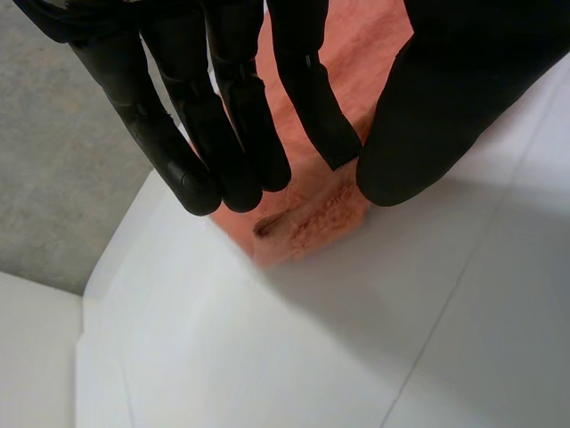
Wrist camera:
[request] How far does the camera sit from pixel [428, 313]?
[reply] 13.0 centimeters.
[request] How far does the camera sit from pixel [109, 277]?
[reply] 46.2 centimeters.
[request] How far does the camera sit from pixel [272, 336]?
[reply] 18.4 centimeters.
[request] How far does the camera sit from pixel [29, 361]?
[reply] 37.7 centimeters.
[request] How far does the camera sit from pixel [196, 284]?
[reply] 27.1 centimeters.
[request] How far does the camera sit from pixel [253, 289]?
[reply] 21.4 centimeters.
